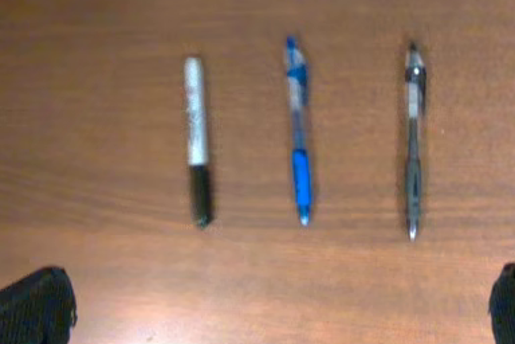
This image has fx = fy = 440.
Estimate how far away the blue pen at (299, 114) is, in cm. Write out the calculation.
Actual span ~ 14.4 cm
Edge pixels: (295, 39), (305, 224)
Span in the image = sqrt((305 - 295)**2 + (224 - 39)**2) = 185 px
Depth = focal length * actual span / span in the image = 440 * 14.4 / 185 = 34.2 cm
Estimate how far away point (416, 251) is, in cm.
31.4
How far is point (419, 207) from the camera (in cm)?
31.3
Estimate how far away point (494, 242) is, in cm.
30.4
